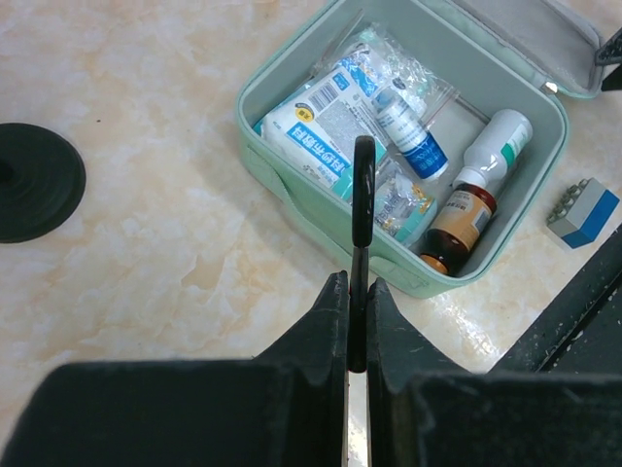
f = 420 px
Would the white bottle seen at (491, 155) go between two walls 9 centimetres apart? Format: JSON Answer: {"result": true}
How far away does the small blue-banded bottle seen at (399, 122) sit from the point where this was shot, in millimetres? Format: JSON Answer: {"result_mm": 398}
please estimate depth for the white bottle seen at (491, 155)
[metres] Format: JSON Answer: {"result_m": 0.410}
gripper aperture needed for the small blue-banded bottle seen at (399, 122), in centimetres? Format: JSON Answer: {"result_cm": 3.1}
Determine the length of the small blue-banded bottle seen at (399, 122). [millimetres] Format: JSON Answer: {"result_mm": 86}
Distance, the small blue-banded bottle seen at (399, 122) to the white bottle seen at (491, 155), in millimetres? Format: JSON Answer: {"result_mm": 96}
